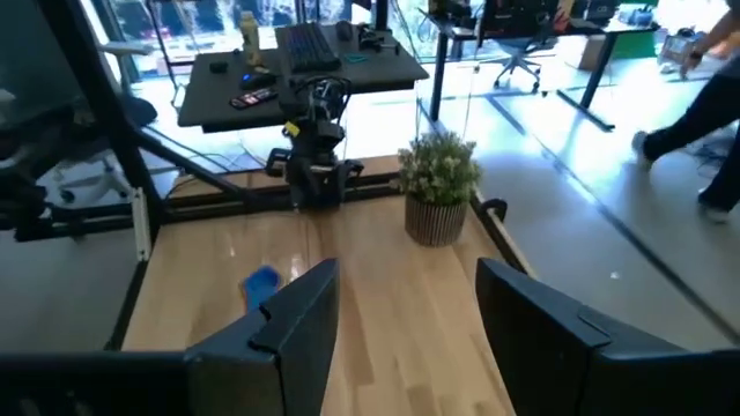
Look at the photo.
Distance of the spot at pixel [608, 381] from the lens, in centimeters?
6 centimeters

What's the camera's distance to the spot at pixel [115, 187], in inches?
35 inches

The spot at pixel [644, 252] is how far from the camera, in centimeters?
201 centimeters

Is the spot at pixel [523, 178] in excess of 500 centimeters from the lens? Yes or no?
no

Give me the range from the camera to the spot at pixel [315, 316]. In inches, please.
3 inches

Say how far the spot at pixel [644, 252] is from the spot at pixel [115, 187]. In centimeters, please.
236 centimeters

